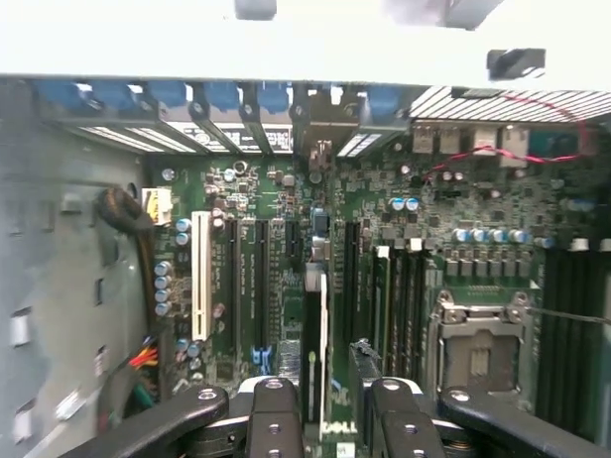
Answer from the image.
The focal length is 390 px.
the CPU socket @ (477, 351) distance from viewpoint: 28 cm
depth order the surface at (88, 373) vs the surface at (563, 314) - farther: the surface at (563, 314)
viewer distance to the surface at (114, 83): 14 cm
